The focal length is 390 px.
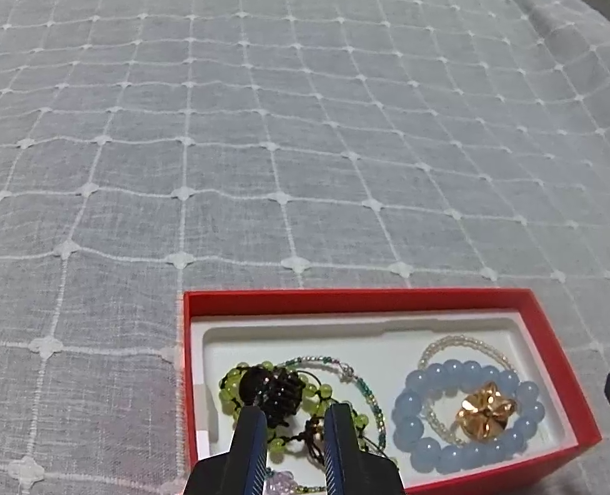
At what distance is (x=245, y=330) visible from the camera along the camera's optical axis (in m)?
0.19

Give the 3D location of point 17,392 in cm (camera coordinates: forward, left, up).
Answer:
(18.7, 14.3, -6.8)

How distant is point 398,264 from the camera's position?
30.8cm

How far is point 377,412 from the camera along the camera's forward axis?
18.3 centimetres

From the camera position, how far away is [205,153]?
36.7 centimetres

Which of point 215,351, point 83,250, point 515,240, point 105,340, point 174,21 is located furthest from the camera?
point 174,21

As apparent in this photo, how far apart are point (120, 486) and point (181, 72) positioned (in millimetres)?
454

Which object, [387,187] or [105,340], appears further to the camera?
[387,187]

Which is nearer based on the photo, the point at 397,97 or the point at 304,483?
the point at 304,483

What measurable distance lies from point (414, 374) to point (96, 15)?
670 mm

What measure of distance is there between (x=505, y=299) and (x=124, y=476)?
20.6cm

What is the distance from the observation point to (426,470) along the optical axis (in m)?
0.17

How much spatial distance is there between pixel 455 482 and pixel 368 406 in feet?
0.17

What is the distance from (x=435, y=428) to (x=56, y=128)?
38.8 cm

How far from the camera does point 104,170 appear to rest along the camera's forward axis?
330 mm

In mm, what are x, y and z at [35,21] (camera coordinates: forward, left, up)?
(556, 407, 359)

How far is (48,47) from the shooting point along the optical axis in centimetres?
52.5

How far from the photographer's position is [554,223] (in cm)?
39.6

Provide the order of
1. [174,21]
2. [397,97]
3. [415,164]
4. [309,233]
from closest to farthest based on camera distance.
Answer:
[309,233], [415,164], [397,97], [174,21]

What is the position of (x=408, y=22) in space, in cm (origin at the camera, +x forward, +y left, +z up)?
(65.4, -16.2, 36.0)

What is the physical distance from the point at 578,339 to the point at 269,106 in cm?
35.6

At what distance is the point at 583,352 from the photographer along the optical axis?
0.28 m

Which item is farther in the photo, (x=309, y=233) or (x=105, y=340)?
(x=309, y=233)
